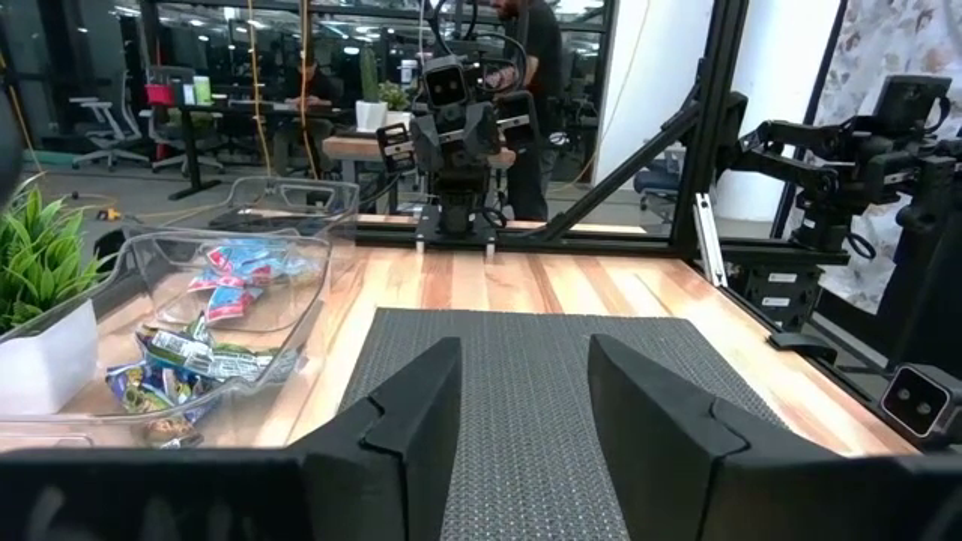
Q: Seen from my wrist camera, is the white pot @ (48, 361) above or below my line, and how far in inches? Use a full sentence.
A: To line the gripper up with the white pot @ (48, 361) in its own frame, it must move 4.5 inches down.
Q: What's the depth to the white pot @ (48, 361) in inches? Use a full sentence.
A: The depth of the white pot @ (48, 361) is 13.2 inches.
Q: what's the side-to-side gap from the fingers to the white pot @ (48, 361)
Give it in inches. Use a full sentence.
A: The left/right displacement of the white pot @ (48, 361) relative to the tool tip is 12.4 inches left.
